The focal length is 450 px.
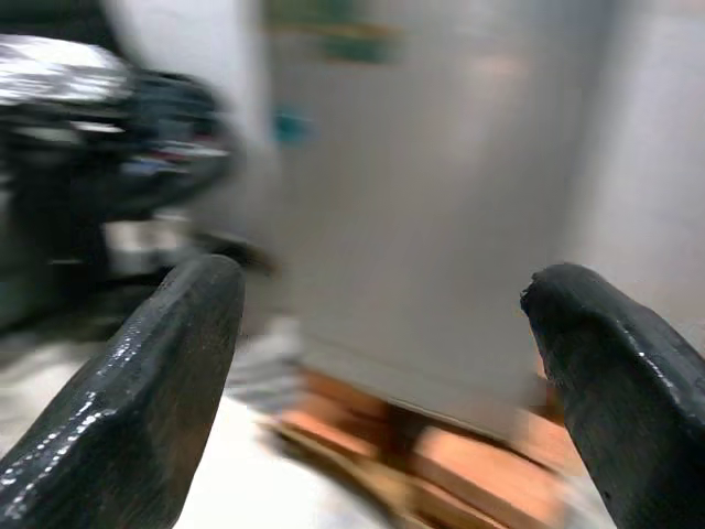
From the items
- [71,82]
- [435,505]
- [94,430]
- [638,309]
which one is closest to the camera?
[94,430]

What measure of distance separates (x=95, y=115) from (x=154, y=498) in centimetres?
121.6

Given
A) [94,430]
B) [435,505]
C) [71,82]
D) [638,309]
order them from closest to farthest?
[94,430] → [638,309] → [435,505] → [71,82]

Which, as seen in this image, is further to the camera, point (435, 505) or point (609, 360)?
point (435, 505)

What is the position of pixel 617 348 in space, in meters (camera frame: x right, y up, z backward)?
(0.042, -0.014, -0.070)

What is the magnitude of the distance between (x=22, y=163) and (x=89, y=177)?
4.80 inches

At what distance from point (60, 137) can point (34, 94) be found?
0.456 ft

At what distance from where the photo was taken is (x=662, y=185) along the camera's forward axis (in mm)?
856

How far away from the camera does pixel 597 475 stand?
0.256 feet

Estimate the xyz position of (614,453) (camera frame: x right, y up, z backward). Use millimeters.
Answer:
(43, -32, -72)

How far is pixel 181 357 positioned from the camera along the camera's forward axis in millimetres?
68

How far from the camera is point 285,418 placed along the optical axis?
0.973m

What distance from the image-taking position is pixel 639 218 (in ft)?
2.915

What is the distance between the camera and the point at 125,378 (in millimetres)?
60

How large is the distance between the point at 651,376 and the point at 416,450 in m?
0.785

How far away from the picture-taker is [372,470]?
88.2cm

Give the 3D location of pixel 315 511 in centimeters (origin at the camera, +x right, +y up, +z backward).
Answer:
(-6.8, -48.3, -85.2)

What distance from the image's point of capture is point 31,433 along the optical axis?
5.6cm

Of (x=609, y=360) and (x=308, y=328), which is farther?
(x=308, y=328)

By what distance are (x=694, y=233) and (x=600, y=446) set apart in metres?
1.006

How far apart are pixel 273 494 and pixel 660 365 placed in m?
0.957

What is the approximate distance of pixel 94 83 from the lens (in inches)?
44.04
